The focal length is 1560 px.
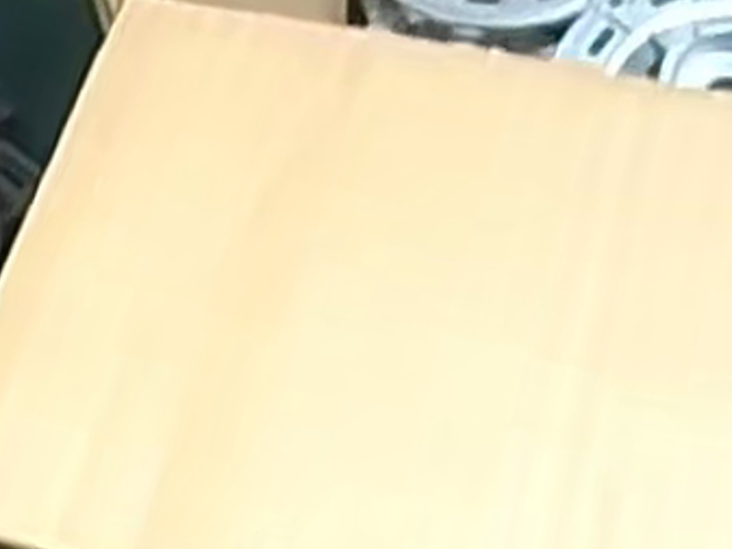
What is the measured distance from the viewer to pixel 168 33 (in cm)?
33.3

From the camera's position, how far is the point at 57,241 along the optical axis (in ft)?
1.004

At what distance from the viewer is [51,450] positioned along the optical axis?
0.283 metres

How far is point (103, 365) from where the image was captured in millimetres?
292

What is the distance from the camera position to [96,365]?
0.292m

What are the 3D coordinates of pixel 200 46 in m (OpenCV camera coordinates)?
(-0.035, -0.049, 0.329)

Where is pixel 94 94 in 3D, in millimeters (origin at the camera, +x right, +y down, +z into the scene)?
(-57, -38, 326)

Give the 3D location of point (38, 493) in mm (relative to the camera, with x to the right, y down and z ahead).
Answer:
(-59, 40, 279)

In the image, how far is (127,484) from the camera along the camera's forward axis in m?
0.280

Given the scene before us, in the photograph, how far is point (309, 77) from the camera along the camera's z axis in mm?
324

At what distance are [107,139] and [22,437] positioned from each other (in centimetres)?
6.8

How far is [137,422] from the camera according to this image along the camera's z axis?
28.6 cm

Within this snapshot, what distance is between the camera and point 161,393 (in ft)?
0.949

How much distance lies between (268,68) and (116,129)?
34mm
